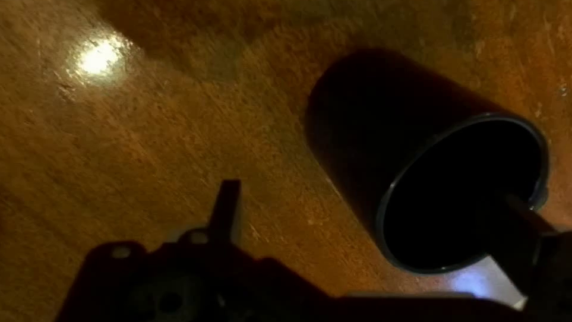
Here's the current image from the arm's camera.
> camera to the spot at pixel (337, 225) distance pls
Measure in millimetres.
301 mm
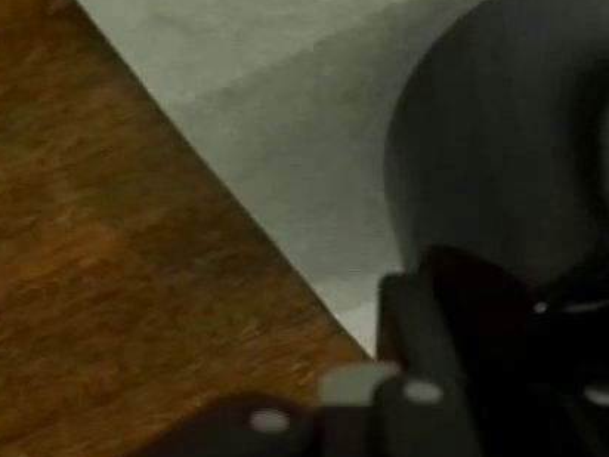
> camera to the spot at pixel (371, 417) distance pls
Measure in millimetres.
126 mm
